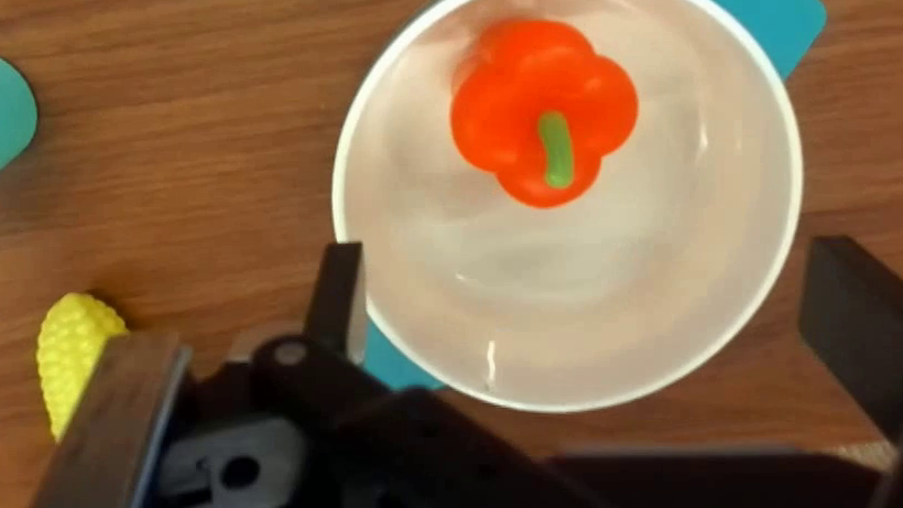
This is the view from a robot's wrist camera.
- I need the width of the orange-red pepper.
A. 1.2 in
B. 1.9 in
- B
